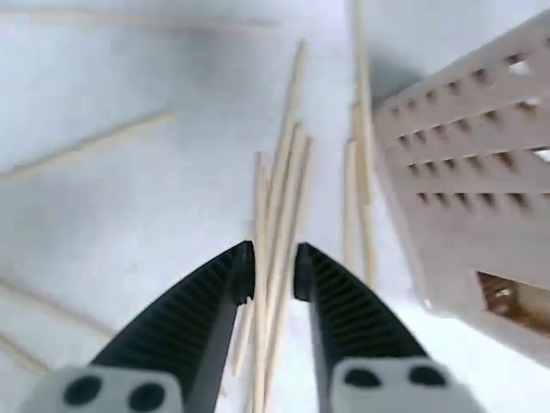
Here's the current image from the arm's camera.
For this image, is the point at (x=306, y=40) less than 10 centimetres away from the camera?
No

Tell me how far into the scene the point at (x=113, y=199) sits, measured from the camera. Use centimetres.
19.9 centimetres

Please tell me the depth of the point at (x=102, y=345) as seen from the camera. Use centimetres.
19.9 centimetres

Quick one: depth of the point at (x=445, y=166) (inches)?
6.9 inches

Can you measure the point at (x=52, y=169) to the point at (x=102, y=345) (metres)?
0.092 metres

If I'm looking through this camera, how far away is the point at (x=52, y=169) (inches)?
7.6 inches

